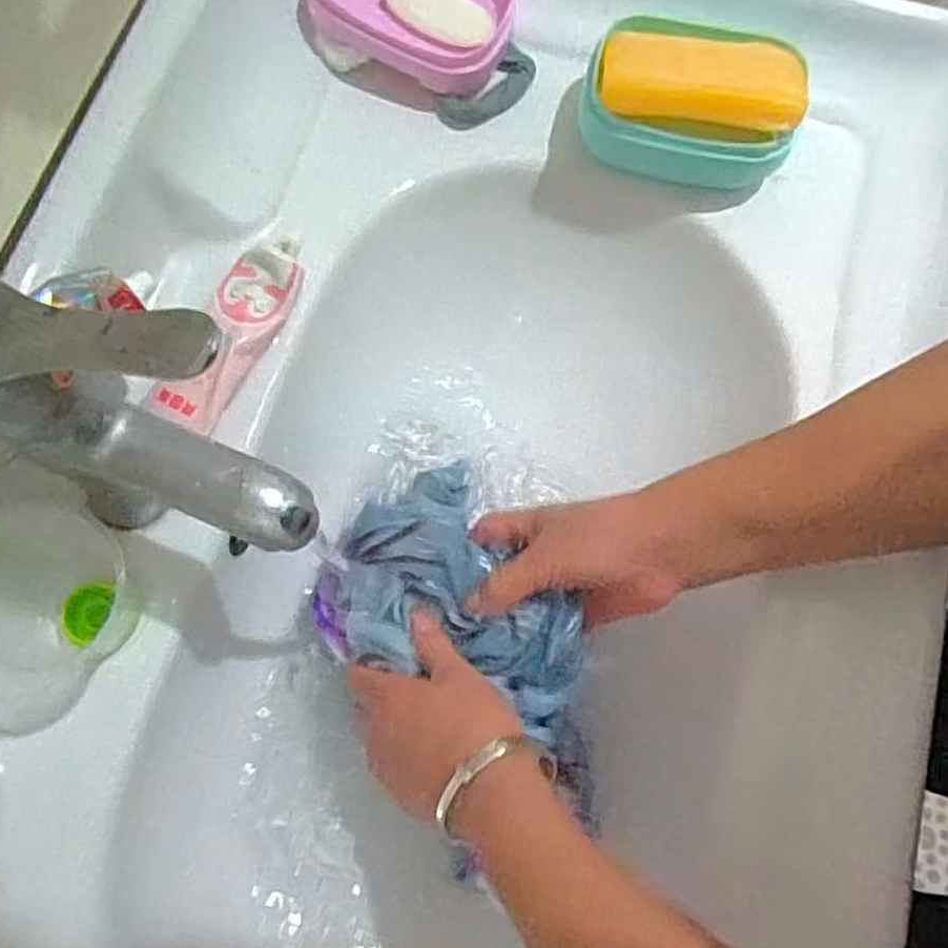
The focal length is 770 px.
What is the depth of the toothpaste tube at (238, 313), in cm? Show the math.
Edge pixels: (294, 239), (175, 421)
Actual size ≈ 11.8 cm
Size in pixels = √((294 - 175)² + (421 - 239)²) = 217 px
Distance = focal length × actual size / size in pixels = 770 × 11.8 / 217 = 41.9 cm
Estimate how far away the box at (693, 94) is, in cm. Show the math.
Edge pixels: (578, 105), (808, 105)
Actual size ≈ 13.2 cm
Size in pixels = 808 - 578 = 230 px
Distance = focal length × actual size / size in pixels = 770 × 13.2 / 230 = 44.2 cm
